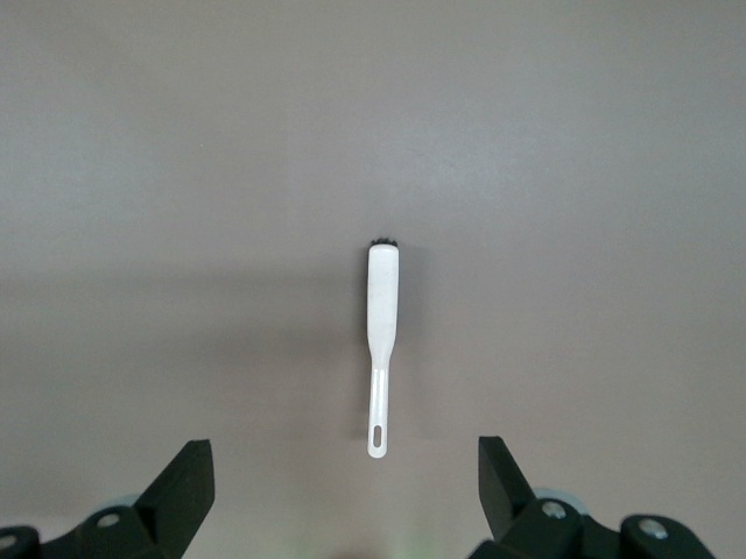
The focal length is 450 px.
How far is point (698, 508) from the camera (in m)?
0.682
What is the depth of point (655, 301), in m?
0.628
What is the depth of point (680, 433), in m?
0.662
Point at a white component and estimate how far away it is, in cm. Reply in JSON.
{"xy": [381, 255], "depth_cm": 58.0}
